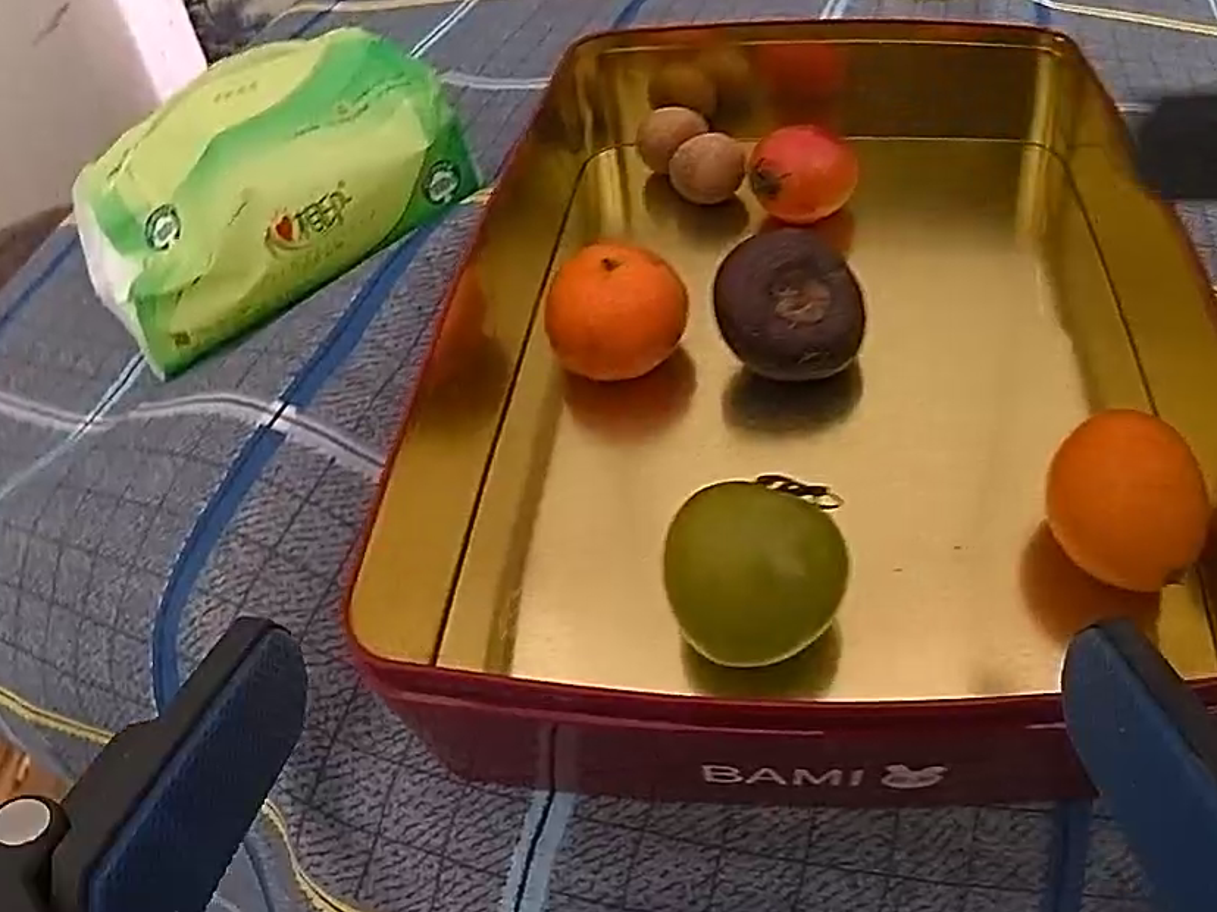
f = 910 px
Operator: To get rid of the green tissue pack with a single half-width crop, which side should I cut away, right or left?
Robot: Left.
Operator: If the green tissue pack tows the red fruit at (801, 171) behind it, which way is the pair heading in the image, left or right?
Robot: Left.
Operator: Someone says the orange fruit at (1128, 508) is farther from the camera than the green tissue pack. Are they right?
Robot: No.
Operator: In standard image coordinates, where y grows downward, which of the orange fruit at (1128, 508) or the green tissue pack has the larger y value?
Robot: The orange fruit.
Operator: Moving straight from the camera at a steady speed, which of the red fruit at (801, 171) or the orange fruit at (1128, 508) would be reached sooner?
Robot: The orange fruit.
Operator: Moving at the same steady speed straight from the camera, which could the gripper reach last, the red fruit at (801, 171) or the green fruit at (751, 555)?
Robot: The red fruit.
